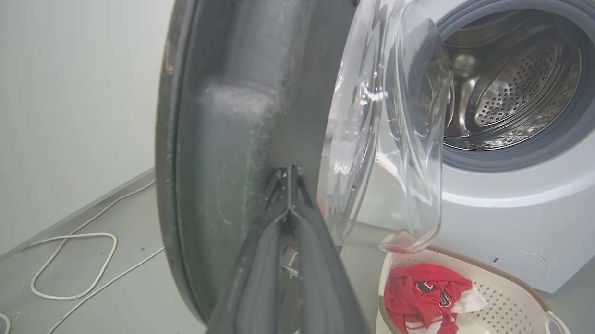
Query: Let me check the distance from the shiny perforated steel drum located at (516, 84) to point (85, 85). (in millimeters)
Result: Roughly 1301 millimetres.
Query: Could you estimate how far the shiny perforated steel drum located at (516, 84) is from the camera (millimeters)?
Result: It's roughly 701 millimetres from the lens.
Query: Am I right that point (143, 248) is closer to the camera than point (473, 281), or not? True or false?
Result: false
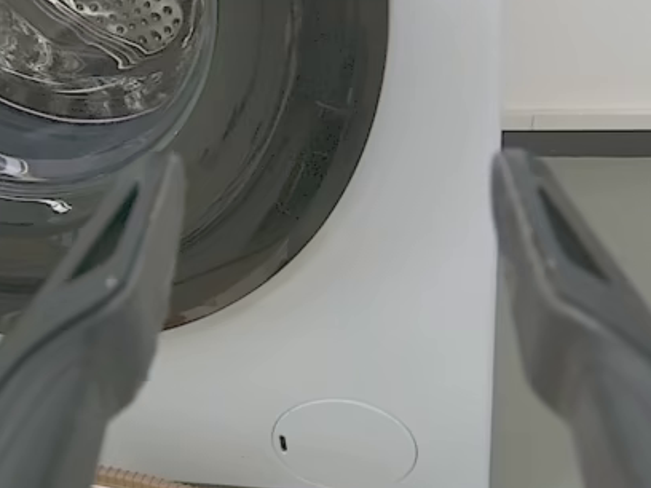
Query: Let me check the distance from point (436, 404) to point (541, 115). (in millimeters)
Result: Roughly 607 millimetres.
Query: Could you estimate how far point (541, 115) is from the camera (millimeters)?
Result: It's roughly 1090 millimetres from the lens.
Query: Am I right that point (141, 8) is closer to the camera than point (433, 378), or not? True or false?
Result: true
